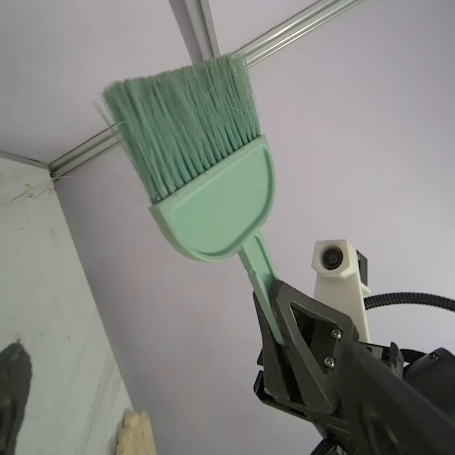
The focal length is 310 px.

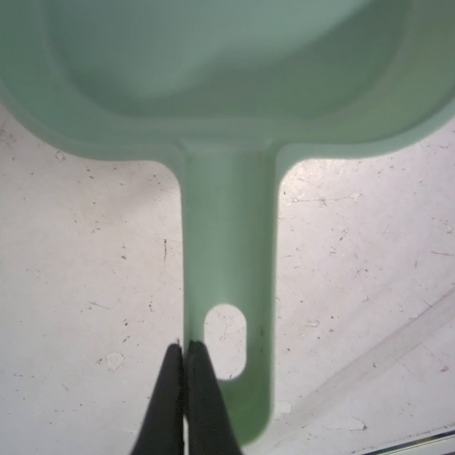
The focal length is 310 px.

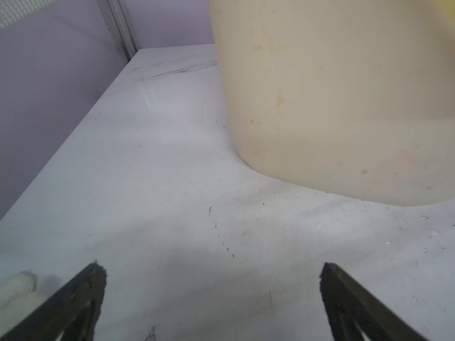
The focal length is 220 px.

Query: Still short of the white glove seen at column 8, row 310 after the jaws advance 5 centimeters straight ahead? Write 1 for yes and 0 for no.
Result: 0
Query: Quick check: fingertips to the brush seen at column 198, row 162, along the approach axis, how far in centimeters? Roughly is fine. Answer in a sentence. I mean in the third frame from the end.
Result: The forward distance from the fingertips along the gripper's pointing direction to the brush seen at column 198, row 162 is 11 centimeters.
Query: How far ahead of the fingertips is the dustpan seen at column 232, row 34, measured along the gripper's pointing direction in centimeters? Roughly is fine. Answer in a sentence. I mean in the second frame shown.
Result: Along the tool axis, the dustpan seen at column 232, row 34 sits beyond the tool tip by 7 centimeters.
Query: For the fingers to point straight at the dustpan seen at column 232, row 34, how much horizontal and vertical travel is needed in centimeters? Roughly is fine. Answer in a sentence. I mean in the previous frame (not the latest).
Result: For the TCP to aim directly at the dustpan seen at column 232, row 34, the required in-plane correction is 2 centimeters to the right and 8 centimeters up.
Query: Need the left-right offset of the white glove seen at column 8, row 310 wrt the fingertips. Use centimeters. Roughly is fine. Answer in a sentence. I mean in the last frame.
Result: Measured left/right from the fingertips, the white glove seen at column 8, row 310 sits 14 centimeters to the left.
